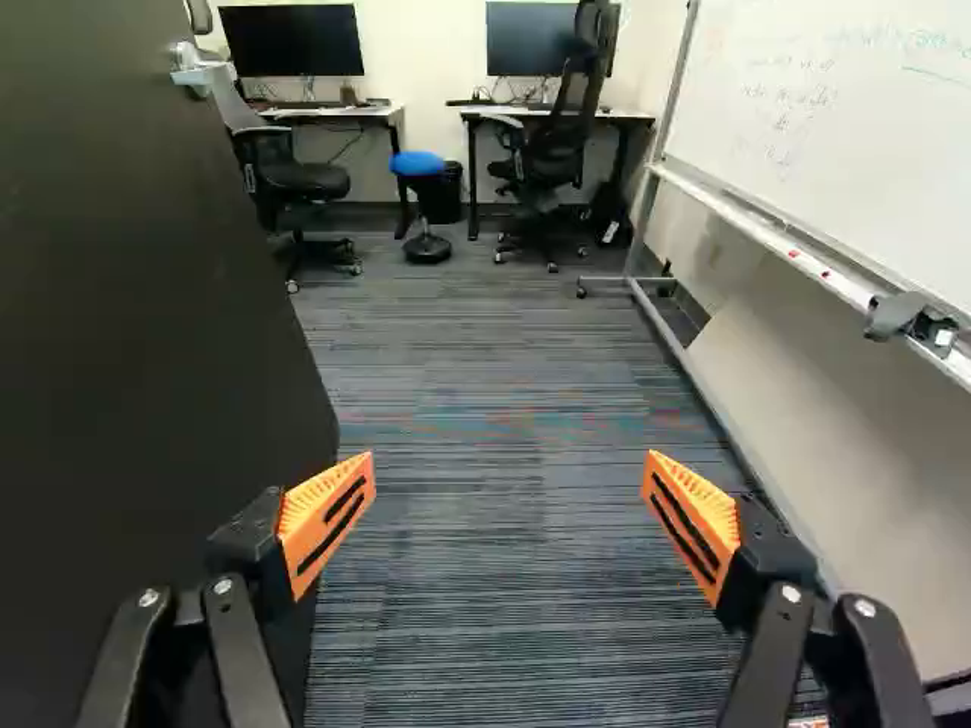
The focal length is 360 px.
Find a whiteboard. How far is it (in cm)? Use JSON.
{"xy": [824, 106], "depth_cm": 82.2}
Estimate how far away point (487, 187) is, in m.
3.001
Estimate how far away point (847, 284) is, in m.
0.751
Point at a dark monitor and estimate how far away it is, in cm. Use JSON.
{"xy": [275, 38], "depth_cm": 217.4}
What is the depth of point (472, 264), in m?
2.365
